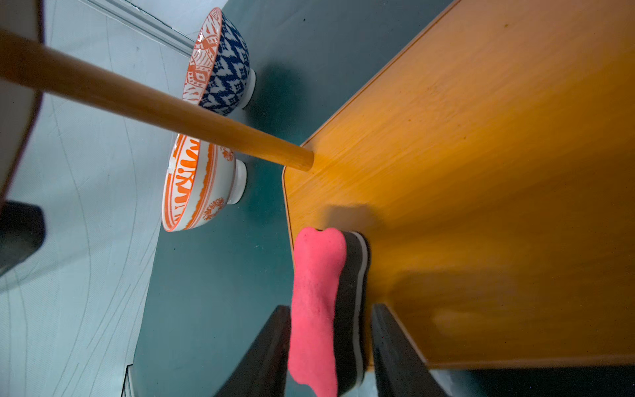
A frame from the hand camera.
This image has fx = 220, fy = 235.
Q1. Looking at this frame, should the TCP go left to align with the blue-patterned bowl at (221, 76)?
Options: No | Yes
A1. Yes

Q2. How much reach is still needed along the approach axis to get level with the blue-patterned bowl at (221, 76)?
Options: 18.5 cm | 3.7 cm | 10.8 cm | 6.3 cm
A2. 18.5 cm

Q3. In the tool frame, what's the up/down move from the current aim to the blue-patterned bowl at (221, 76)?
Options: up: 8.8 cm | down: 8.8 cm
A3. up: 8.8 cm

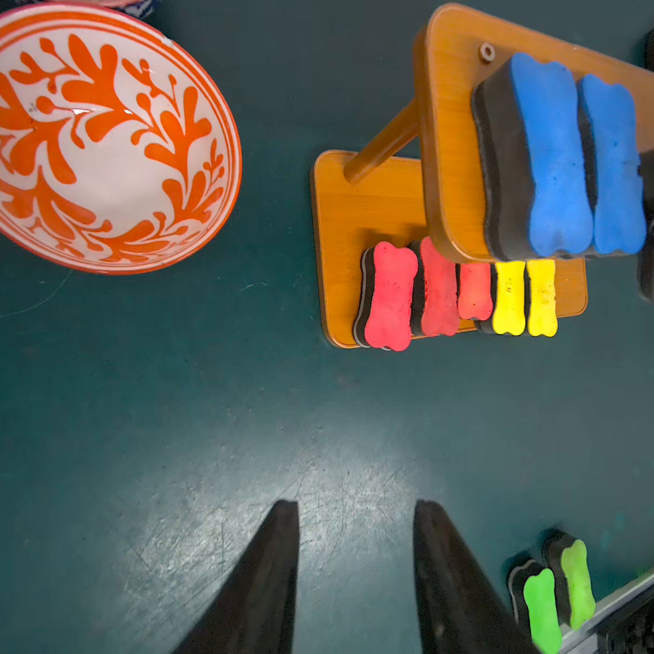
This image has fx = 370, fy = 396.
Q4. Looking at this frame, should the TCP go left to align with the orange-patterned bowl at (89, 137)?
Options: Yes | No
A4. Yes

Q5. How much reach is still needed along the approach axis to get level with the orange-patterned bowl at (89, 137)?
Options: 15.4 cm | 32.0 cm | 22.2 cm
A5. 15.4 cm

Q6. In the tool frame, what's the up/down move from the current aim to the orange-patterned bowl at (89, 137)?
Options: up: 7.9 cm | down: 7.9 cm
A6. up: 7.9 cm

